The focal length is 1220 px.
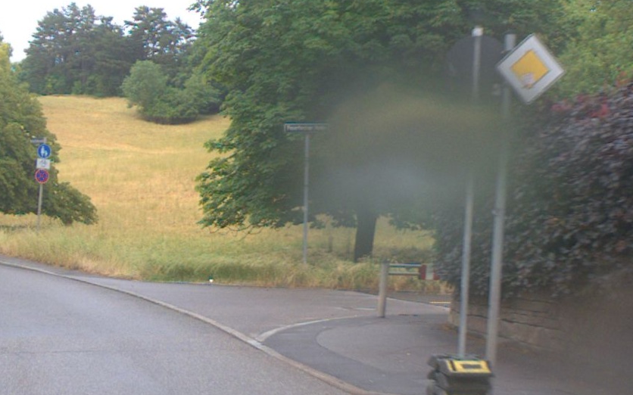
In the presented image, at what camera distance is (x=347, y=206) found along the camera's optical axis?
34.4m

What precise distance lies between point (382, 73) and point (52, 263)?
439 inches

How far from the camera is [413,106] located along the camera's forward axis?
3263 centimetres

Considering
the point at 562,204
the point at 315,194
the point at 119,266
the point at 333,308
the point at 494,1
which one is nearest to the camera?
the point at 562,204

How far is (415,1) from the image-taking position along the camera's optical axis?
34162 millimetres

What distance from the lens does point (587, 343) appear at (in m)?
13.2

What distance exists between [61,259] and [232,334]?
1916 cm

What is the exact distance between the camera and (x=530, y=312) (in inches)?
581

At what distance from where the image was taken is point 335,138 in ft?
105

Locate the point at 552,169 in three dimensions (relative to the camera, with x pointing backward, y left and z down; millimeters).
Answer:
(-13831, -2655, -300)

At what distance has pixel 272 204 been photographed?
3416 cm

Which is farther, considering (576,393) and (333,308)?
(333,308)

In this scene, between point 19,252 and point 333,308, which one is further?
point 19,252

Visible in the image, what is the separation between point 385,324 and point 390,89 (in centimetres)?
1547

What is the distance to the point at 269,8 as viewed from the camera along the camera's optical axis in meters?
33.0

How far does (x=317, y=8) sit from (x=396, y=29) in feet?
7.13

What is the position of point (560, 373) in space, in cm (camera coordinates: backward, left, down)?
(-1263, -252, 173)

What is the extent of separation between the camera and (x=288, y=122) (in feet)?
106

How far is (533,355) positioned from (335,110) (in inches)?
780

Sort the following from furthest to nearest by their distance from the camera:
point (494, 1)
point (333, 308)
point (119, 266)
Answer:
point (494, 1)
point (119, 266)
point (333, 308)

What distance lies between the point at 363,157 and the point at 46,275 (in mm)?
9101

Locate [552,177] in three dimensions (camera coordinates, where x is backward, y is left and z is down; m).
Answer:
(-13.59, -2.60, -0.21)
